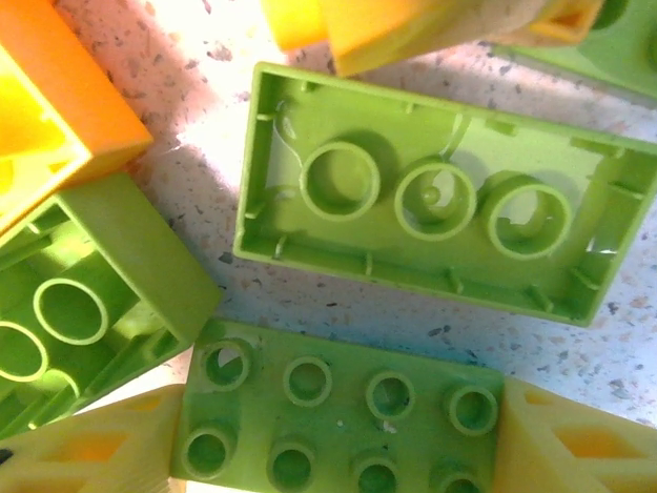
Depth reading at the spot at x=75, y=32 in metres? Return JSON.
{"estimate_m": 0.073}
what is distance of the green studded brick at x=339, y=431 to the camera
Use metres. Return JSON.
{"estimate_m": 0.083}
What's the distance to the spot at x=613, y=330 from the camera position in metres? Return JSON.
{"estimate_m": 0.087}
